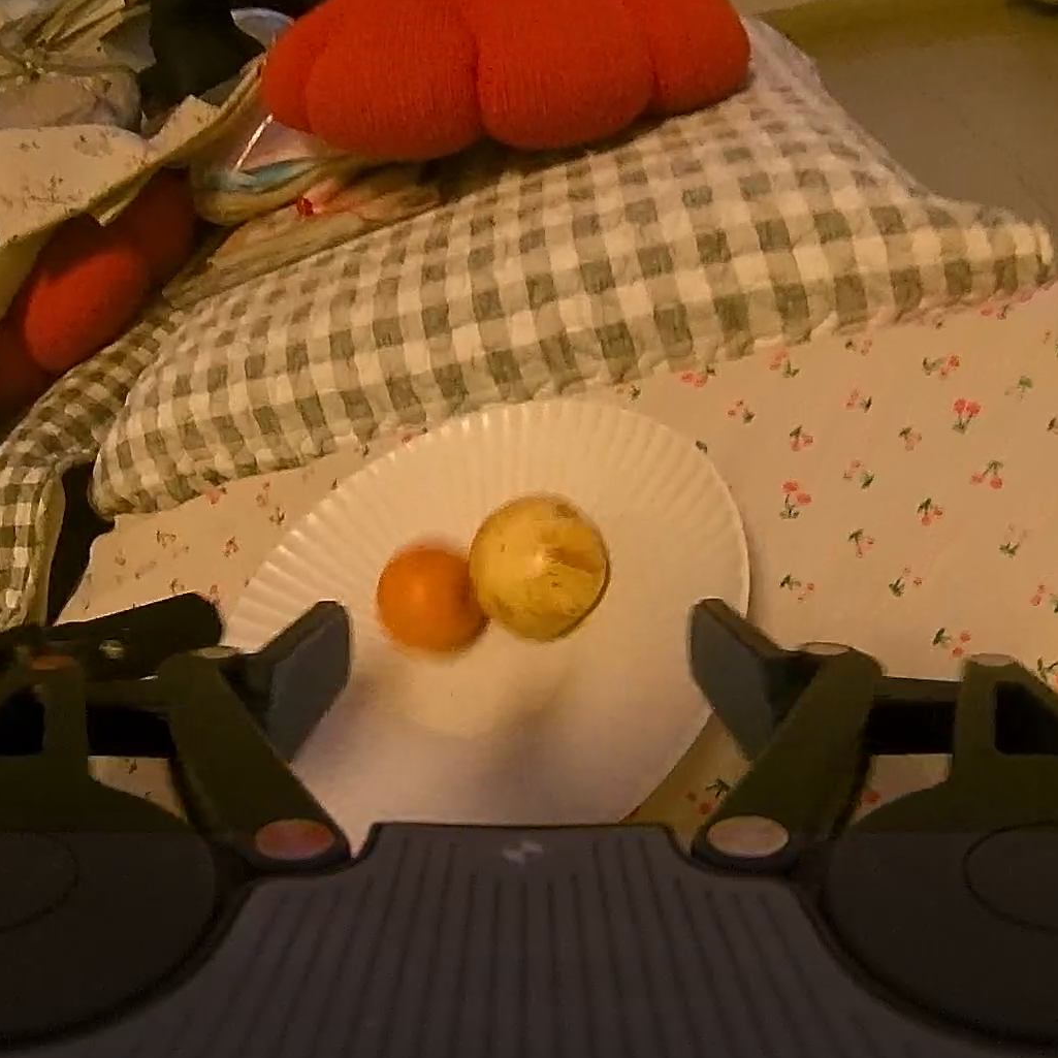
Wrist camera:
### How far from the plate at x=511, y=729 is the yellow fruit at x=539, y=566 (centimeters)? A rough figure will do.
Around 6 cm, point to point.

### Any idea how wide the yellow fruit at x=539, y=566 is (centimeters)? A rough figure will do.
Probably around 5 cm.

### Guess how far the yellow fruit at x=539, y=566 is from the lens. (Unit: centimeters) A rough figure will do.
I'd say 26 cm.

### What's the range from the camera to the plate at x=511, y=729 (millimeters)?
Approximately 252 mm.

